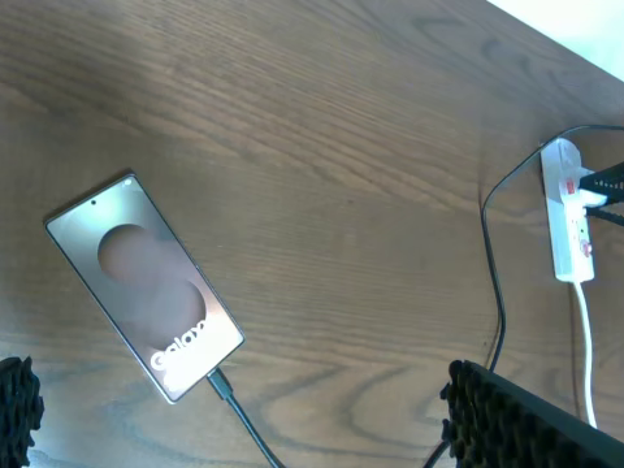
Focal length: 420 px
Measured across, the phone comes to 7.7 centimeters.
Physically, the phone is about 16.3 centimeters in length.
